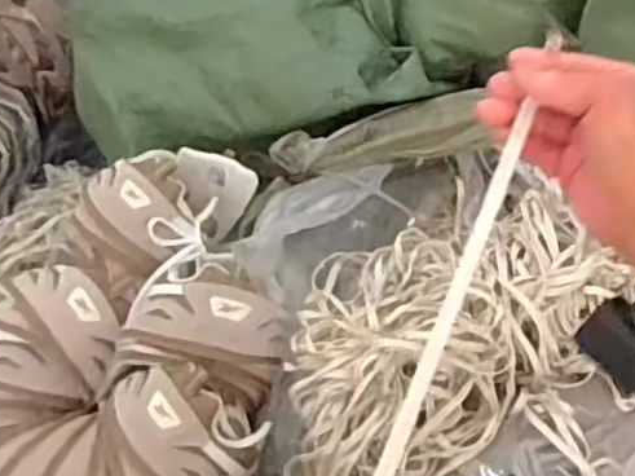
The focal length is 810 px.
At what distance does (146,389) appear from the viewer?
0.808 m

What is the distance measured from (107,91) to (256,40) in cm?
22.7

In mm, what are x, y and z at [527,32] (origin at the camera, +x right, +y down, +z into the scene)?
(269, -265, 1008)

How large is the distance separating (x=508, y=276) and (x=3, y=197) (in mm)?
735

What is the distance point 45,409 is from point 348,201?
376 mm

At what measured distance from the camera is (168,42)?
1113 millimetres

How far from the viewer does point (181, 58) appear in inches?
43.58

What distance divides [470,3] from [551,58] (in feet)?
2.307

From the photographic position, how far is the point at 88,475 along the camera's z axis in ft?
2.665

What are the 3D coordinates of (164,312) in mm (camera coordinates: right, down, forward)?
(-140, 69, 828)

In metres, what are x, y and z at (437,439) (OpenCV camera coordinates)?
(0.113, 0.185, 0.759)

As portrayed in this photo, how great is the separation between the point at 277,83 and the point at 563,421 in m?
0.570

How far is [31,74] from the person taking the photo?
1.314 meters

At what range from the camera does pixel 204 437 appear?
77.7 centimetres

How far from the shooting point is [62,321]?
0.881 m

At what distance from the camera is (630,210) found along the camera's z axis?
0.338 meters

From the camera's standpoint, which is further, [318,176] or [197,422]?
[318,176]

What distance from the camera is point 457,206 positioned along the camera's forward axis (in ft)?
3.506

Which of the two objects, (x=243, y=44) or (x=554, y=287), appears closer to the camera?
(x=554, y=287)

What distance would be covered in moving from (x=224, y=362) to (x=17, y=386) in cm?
19.8
